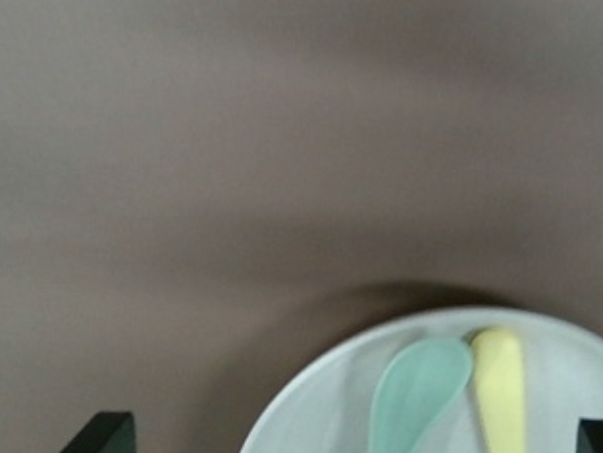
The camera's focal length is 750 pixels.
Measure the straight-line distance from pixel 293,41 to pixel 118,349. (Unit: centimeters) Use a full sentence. The distance from pixel 293,41 to pixel 118,349 is 14.7 cm.
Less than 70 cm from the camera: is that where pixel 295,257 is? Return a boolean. true
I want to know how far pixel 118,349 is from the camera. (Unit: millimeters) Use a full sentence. The depth of pixel 118,349 is 325 mm.
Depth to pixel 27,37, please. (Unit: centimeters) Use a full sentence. Pixel 27,37 appears at a camera distance of 27.3 cm.
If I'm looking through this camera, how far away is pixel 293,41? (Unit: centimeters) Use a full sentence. The z-distance from the camera to pixel 293,41 is 27.4 cm.
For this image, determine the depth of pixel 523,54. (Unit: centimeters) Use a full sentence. The camera is separated from pixel 523,54 by 27.6 cm.
